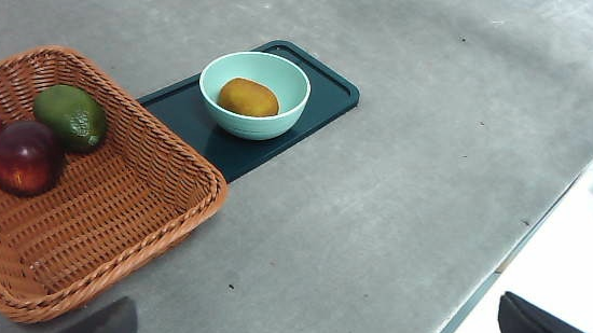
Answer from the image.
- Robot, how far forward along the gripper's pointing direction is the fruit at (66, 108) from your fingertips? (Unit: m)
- roughly 0.362 meters
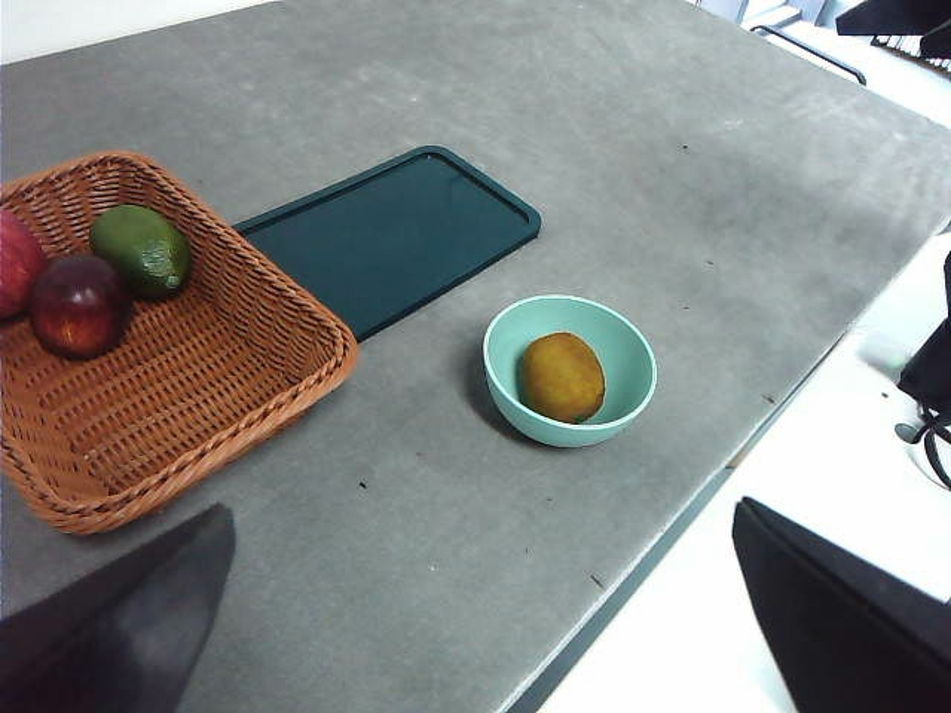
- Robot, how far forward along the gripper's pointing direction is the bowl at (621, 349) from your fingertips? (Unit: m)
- roughly 0.365 meters
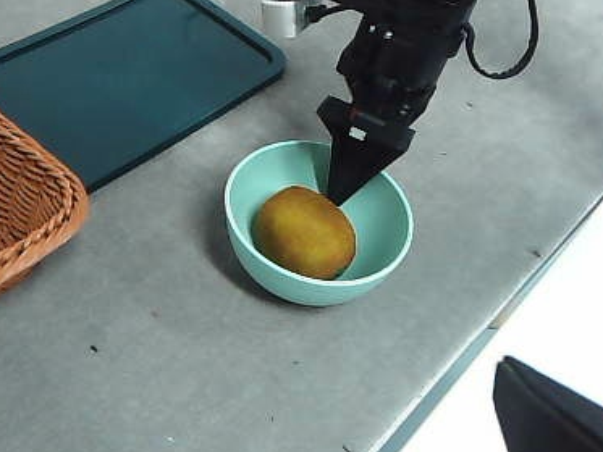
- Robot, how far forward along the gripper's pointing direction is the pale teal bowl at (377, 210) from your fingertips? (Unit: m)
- roughly 0.359 meters
